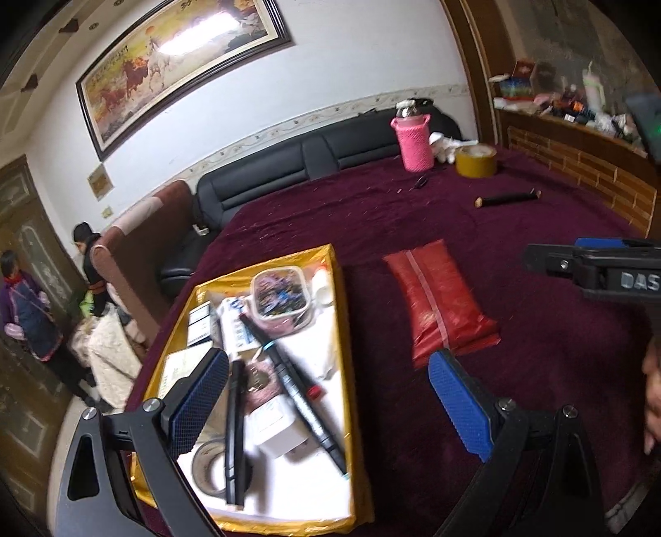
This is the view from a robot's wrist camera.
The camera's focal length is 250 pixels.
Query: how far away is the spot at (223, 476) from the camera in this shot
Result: ~16.0 cm
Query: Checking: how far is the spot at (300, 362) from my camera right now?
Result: ~24.7 cm
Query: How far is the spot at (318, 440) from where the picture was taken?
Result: ~16.2 cm
